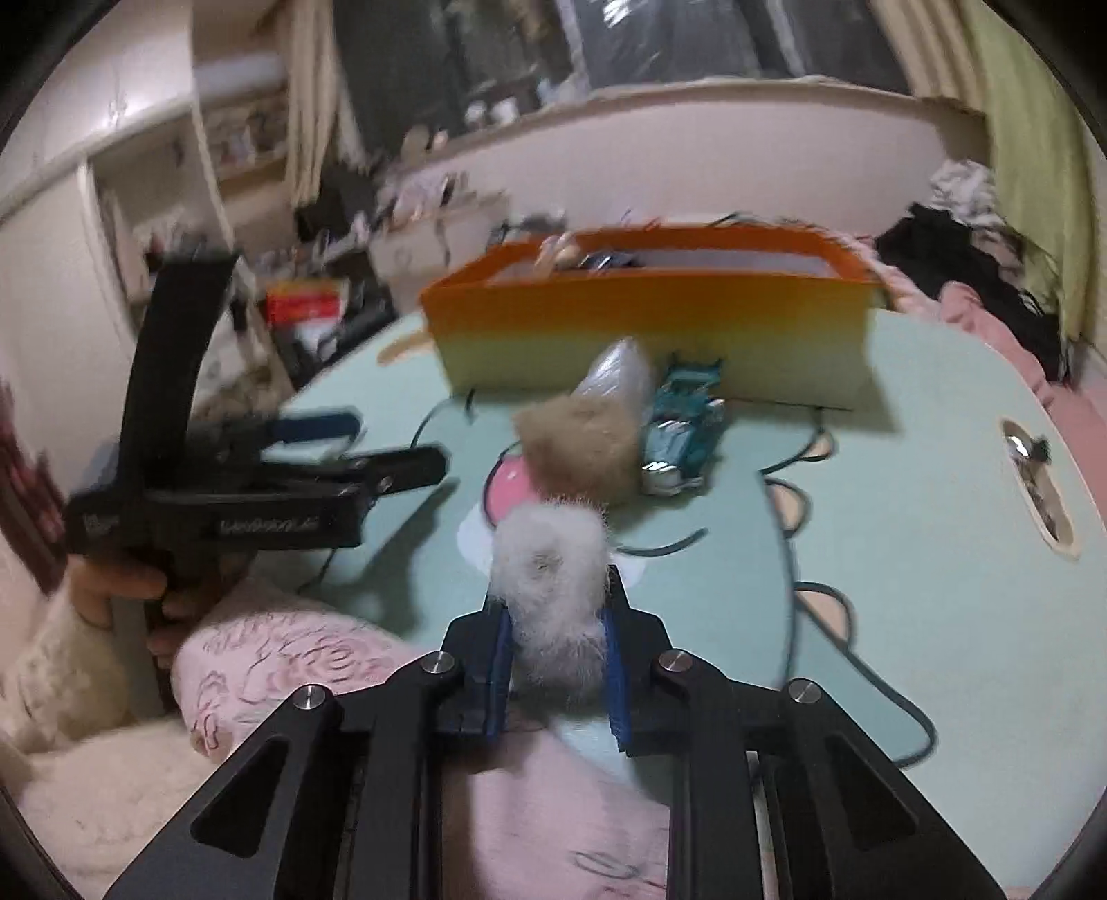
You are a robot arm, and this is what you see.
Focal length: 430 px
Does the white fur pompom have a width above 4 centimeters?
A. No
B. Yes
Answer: A
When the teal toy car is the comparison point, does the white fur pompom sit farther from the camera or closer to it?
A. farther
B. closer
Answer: B
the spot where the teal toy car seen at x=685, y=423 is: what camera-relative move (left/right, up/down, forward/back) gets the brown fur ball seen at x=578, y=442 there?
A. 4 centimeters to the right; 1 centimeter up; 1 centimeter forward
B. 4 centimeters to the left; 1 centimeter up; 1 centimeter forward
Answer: A
